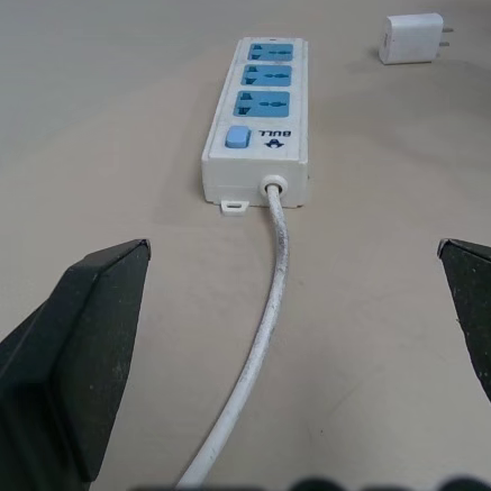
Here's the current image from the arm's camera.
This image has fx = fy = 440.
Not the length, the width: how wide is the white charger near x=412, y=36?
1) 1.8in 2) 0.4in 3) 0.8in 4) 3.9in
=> 1) 1.8in
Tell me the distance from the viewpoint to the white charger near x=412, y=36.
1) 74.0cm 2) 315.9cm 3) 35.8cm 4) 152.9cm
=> 3) 35.8cm
